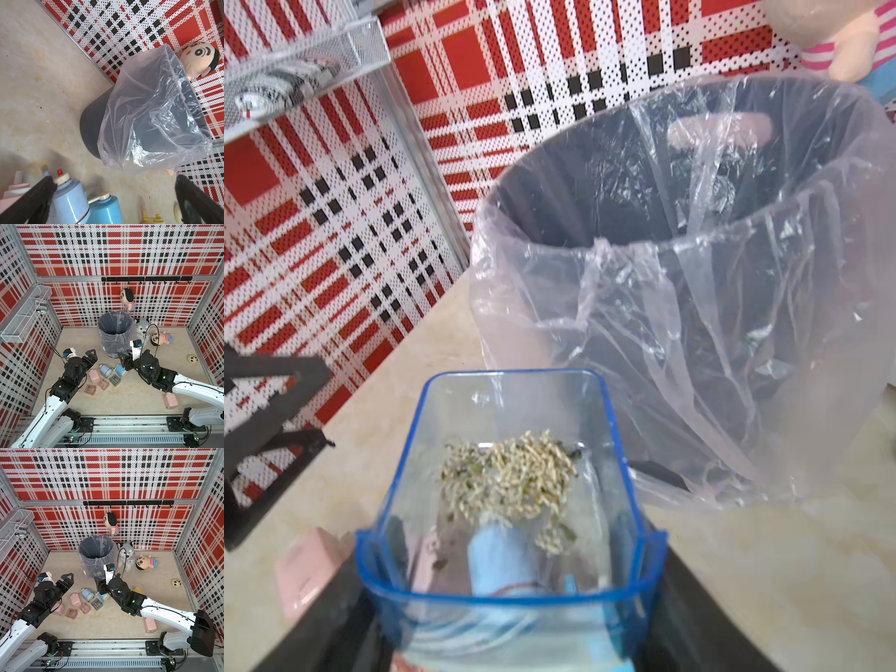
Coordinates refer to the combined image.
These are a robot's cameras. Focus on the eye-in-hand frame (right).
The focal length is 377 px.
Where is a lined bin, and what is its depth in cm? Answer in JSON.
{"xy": [721, 350], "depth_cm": 20.4}
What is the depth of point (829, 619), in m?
0.28
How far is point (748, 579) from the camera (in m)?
0.31
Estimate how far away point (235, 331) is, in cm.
54.5
